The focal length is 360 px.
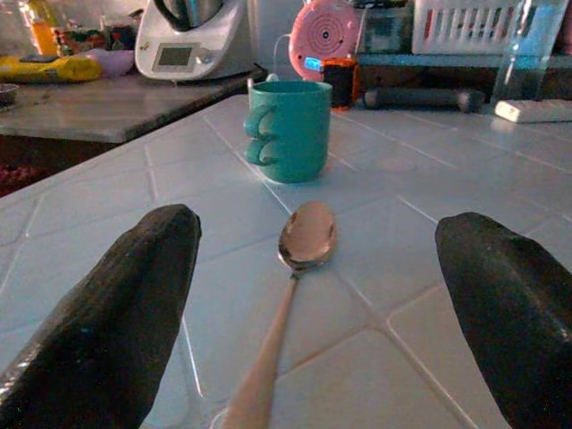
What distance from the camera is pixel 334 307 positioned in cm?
21.2

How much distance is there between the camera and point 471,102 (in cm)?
59.2

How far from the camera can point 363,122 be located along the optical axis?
1.865 feet

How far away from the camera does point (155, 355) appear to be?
7.2 cm

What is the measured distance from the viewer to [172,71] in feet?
2.916

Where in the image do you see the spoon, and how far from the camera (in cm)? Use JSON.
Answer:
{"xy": [302, 240], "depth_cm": 25.2}

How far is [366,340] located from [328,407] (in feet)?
0.145

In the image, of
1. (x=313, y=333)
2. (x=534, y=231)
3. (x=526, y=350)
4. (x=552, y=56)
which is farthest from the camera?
(x=552, y=56)

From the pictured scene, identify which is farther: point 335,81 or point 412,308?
point 335,81

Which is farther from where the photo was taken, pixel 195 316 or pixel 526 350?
pixel 195 316

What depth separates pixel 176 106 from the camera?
27.58 inches

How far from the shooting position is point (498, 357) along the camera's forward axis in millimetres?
73

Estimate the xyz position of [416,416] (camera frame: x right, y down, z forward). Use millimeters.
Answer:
(56, 88, 155)

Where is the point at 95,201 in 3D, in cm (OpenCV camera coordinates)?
(-18.1, -0.8, 34.2)

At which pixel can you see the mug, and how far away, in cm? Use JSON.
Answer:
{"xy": [288, 129], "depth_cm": 32.6}

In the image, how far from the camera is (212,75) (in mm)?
888

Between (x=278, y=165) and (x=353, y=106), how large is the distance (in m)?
0.379

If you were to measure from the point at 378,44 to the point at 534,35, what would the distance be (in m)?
0.258

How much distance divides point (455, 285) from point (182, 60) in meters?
0.932
